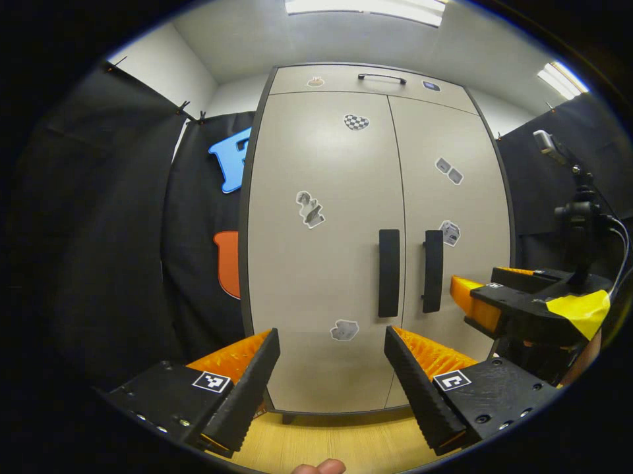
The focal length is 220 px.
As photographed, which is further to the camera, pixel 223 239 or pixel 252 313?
pixel 223 239

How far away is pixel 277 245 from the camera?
30.6cm

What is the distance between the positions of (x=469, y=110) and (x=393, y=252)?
432 mm

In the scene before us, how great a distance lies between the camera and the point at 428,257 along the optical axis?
26.9 centimetres

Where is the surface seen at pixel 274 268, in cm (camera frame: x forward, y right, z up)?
(30.5, -6.2, -5.3)

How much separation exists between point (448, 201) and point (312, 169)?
0.232 m

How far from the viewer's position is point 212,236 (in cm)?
67.3

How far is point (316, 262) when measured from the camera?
0.304 metres

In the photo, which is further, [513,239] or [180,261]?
[180,261]

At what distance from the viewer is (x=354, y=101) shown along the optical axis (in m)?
0.320

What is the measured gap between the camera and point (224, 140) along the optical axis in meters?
0.736

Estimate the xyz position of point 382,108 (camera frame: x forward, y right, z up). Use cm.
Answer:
(31.6, 11.7, 28.0)

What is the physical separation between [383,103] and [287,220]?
31.5 cm

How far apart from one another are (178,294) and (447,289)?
0.811 m

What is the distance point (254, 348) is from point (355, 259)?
21.6 centimetres

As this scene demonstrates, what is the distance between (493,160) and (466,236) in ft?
0.675

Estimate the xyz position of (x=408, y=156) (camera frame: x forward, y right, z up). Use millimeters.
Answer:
(307, 151, 156)

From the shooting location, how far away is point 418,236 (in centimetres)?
29.9

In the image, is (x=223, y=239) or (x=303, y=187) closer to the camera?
(x=303, y=187)

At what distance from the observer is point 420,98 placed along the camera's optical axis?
1.033 ft

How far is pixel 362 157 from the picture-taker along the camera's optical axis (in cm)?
30.9
